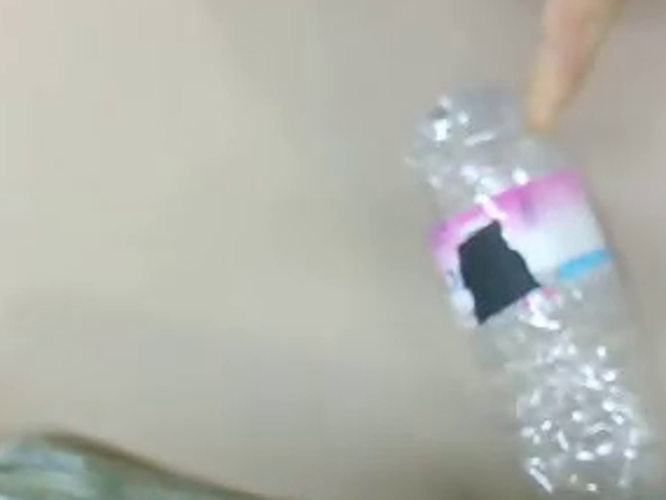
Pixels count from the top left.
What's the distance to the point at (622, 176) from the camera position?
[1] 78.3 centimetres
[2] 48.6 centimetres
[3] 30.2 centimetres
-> 3
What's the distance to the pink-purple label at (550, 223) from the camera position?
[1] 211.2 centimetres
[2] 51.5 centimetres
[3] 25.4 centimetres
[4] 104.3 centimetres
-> 3
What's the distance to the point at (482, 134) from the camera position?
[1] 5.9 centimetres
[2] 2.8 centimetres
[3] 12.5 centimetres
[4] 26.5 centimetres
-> 4
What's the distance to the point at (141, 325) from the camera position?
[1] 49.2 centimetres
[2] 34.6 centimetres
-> 2
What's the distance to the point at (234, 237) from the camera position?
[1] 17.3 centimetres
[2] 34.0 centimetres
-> 2
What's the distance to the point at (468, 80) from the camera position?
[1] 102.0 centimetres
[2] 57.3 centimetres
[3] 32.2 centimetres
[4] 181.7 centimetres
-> 3
